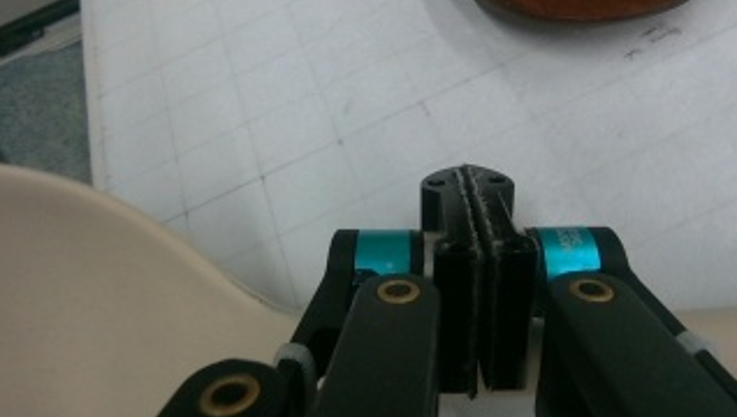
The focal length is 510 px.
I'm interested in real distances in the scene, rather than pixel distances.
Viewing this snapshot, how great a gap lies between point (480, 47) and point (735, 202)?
74 millimetres

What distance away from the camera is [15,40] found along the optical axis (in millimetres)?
1364

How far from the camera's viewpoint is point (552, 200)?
114 millimetres

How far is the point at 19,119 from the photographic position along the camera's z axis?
0.888 ft

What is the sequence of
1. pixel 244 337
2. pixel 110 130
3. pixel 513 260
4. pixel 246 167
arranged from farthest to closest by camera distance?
1. pixel 110 130
2. pixel 246 167
3. pixel 244 337
4. pixel 513 260

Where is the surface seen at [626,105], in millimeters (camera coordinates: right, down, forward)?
(63, -25, 118)

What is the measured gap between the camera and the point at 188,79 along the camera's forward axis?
166 millimetres

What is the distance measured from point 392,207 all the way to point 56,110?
22.5 cm

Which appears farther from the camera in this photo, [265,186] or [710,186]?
[265,186]

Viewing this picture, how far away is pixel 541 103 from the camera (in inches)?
4.91

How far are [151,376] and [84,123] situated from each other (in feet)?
0.697

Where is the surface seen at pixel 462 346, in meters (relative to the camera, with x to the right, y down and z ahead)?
(0.013, 0.019, 0.071)

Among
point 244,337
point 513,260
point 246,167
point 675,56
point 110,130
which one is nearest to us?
point 513,260

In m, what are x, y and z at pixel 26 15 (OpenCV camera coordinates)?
(-0.907, -0.517, 1.397)

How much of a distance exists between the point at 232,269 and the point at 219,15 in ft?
0.306

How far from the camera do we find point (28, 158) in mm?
266

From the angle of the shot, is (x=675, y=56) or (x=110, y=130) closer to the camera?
(x=675, y=56)

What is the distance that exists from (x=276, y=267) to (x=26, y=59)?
0.247m

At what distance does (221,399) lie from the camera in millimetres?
53

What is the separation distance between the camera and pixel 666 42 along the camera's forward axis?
0.397 ft

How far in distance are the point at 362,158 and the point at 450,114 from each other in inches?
1.03

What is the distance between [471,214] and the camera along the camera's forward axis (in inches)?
3.23

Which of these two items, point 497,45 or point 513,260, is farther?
point 497,45
